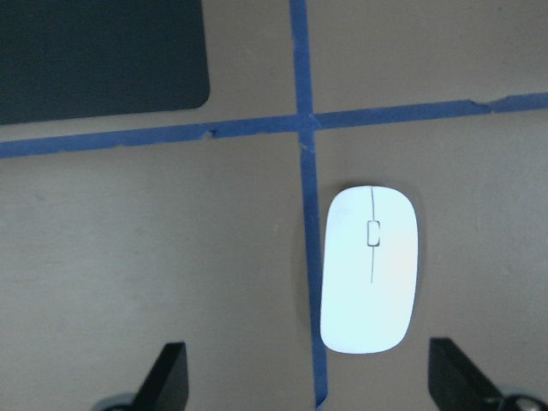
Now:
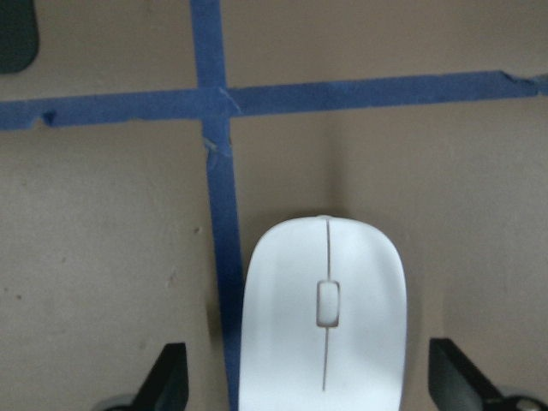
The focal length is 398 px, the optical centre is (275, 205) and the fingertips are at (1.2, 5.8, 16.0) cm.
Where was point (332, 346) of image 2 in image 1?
[376, 257]
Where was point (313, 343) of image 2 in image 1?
[365, 256]
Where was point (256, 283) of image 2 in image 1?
[331, 224]
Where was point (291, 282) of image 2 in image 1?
[351, 222]
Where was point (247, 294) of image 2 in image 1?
[326, 230]
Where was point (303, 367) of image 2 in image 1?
[359, 270]
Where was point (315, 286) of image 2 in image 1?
[366, 223]
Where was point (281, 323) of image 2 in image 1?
[346, 246]
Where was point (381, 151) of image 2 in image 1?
[401, 148]
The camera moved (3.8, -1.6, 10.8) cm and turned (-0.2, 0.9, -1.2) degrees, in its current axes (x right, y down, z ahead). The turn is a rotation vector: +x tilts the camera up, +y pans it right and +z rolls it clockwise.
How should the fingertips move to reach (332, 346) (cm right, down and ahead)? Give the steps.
In image 1: (376, 257)
Lens distortion: small
With the camera's turn undone = (376, 257) rotated by (0.2, -0.9, 1.2) degrees = (368, 257)
Disparity in y = 257 - 346 = -89 px
Pixels from centre = 257 - 205 = 52 px
Depth = (focal length * move down - pixels from centre * move ahead) / disparity = (398 * (-1.6) - 52 * 10.8) / (-89) = (-636.8 - 561.6) / (-89) = -1198.4 / (-89) = 13.5 cm
Right of the camera = (x - centre x) * depth / focal length = (332 - 275) * 13.5 / 398 = 1.9 cm
Down from the camera = (y - centre y) * depth / focal length = (346 - 205) * 13.5 / 398 = 4.8 cm
From the fingertips = (right, down, depth) - fingertips = (1.9, 4.8, 13.5) - (1.2, 5.8, 16.0) = (0.7, -1.0, -2.5) cm
Between the fingers? maybe
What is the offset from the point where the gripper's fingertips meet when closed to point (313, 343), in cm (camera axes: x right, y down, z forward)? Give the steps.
In image 1: (365, 256)
Lens distortion: small
With the camera's turn undone = (365, 256) rotated by (0.2, -0.9, 1.2) degrees = (357, 256)
Disparity in y = 256 - 343 = -87 px
Pixels from centre = 256 - 205 = 51 px
Depth = (focal length * move down - pixels from centre * move ahead) / disparity = (398 * (-1.6) - 51 * 10.8) / (-87) = (-636.8 - 550.8) / (-87) = -1187.6 / (-87) = 13.7 cm
Right of the camera = (x - centre x) * depth / focal length = (313 - 275) * 13.7 / 398 = 1.3 cm
Down from the camera = (y - centre y) * depth / focal length = (343 - 205) * 13.7 / 398 = 4.8 cm
From the fingertips = (right, down, depth) - fingertips = (1.3, 4.8, 13.7) - (1.2, 5.8, 16.0) = (0.1, -1.0, -2.3) cm
Between the fingers? maybe
